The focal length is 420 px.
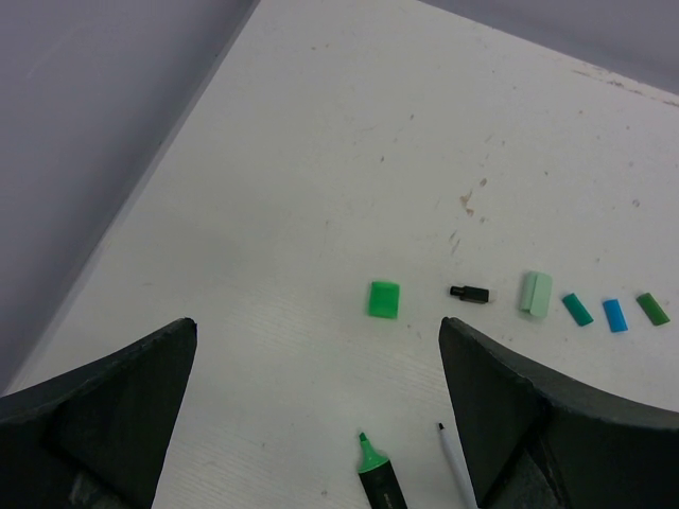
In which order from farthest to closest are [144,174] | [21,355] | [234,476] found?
1. [144,174]
2. [21,355]
3. [234,476]

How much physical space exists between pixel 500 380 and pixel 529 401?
0.015 meters

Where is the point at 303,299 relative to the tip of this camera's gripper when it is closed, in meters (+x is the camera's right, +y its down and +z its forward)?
(-0.030, 0.014, 0.228)

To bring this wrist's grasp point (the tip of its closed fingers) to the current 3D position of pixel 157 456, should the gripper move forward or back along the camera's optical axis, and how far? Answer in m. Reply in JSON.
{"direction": "back", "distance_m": 0.034}

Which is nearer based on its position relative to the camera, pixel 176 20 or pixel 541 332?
pixel 541 332

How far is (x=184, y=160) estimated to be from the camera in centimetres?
41.2

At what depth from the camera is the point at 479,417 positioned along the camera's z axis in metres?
0.112

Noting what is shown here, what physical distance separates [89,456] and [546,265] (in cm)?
40.5

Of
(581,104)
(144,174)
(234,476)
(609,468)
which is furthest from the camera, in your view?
(581,104)

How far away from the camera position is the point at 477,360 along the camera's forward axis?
112 millimetres

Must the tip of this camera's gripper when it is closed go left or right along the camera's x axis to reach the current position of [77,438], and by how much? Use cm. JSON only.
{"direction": "left", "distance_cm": 4.3}

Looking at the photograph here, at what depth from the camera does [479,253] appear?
1.312 feet

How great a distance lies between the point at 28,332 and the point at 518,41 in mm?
598

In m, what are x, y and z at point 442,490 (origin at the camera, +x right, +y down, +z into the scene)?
(0.079, 0.191, 0.336)

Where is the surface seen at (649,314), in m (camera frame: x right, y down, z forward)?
(0.289, 0.054, 0.390)

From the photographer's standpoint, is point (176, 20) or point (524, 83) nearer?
point (176, 20)

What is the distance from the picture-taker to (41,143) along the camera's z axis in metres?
0.323

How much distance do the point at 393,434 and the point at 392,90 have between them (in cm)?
34.8

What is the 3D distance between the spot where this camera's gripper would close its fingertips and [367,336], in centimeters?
22.8

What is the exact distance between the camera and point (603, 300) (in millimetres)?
394

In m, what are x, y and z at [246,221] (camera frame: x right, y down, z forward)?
(-0.095, -0.035, 0.396)

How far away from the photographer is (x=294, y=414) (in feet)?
1.138

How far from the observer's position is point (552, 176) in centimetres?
43.1

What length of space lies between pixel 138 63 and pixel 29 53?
0.115 metres

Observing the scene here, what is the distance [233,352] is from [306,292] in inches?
3.22

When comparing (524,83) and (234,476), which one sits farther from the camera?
(524,83)

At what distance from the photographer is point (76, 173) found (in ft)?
1.215
